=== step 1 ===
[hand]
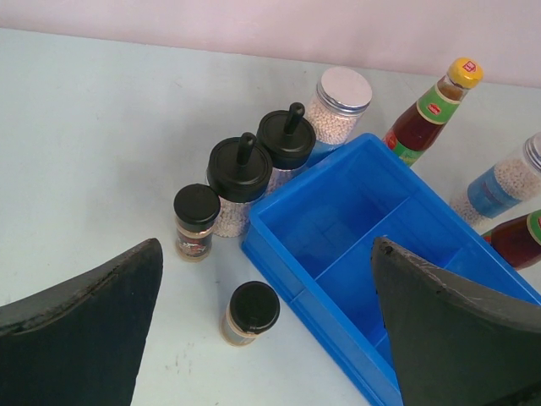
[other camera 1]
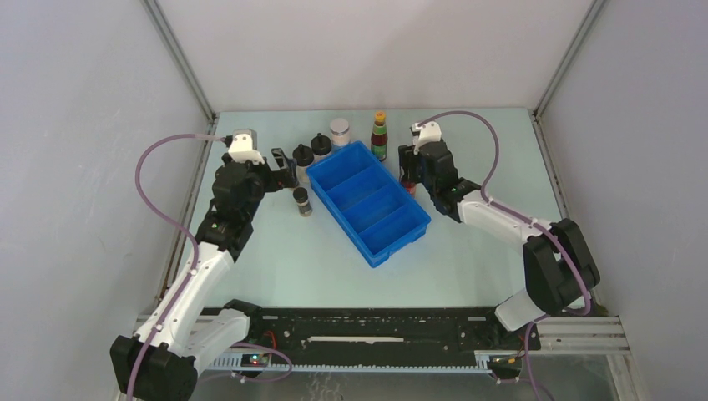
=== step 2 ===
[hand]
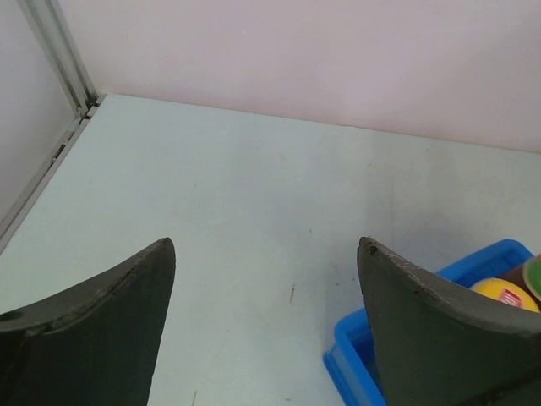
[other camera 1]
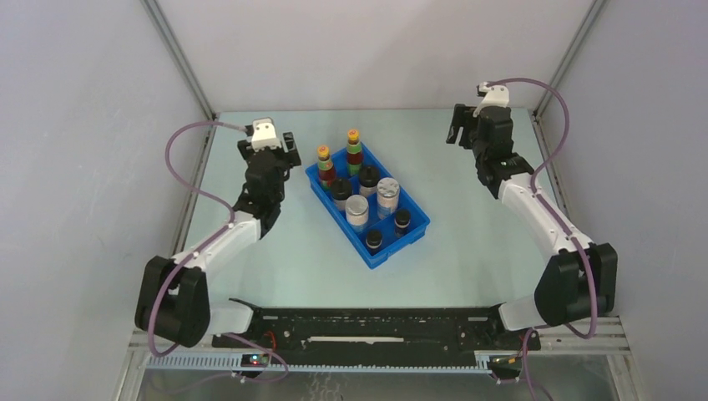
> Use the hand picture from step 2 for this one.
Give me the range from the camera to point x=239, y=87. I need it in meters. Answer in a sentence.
Its depth is about 0.520 m.
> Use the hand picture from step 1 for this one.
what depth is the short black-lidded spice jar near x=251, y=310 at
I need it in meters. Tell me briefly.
0.288 m from the camera.
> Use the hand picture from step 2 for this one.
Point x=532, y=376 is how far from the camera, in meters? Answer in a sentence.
It's 0.054 m away.
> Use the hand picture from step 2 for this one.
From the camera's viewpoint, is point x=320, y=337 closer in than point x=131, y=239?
Yes
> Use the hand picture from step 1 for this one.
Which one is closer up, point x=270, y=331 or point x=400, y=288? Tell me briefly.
Point x=400, y=288, I think.
